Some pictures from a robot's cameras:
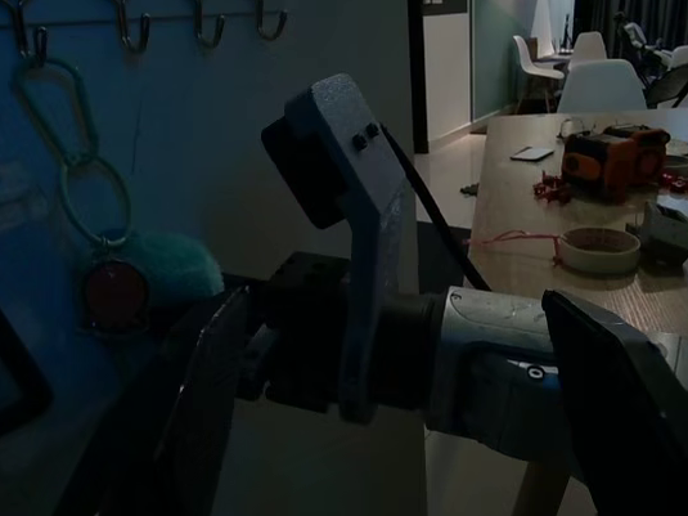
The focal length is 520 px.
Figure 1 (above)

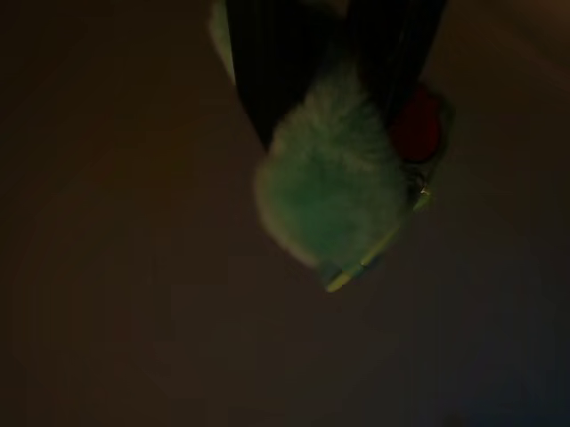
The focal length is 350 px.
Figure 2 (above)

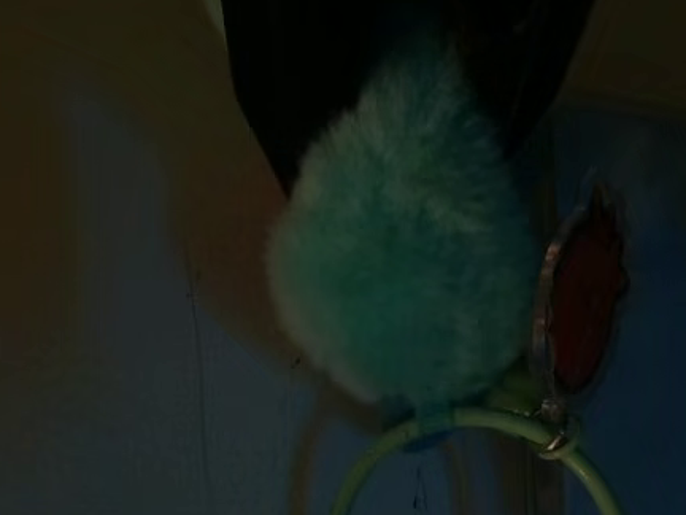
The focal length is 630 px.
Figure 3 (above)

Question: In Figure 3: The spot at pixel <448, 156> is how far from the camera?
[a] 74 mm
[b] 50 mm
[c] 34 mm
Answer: a

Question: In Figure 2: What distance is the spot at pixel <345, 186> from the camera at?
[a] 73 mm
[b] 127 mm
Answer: a

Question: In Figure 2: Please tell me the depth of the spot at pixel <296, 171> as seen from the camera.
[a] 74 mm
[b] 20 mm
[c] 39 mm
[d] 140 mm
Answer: a

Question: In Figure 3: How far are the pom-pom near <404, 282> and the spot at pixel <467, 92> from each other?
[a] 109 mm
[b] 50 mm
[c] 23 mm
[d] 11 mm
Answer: c

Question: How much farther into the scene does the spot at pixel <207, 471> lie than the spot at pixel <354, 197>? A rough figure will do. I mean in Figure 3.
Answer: 24 mm

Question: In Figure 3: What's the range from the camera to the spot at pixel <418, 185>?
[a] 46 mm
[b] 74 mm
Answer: b

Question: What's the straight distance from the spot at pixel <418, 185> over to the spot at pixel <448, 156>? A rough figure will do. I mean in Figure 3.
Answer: 5 mm

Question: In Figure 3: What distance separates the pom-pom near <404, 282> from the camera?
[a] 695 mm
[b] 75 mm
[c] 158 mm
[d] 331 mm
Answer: b

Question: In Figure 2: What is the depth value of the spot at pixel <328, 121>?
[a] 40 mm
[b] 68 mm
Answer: b

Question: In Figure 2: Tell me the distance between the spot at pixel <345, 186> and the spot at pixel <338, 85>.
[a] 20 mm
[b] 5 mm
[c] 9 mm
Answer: a

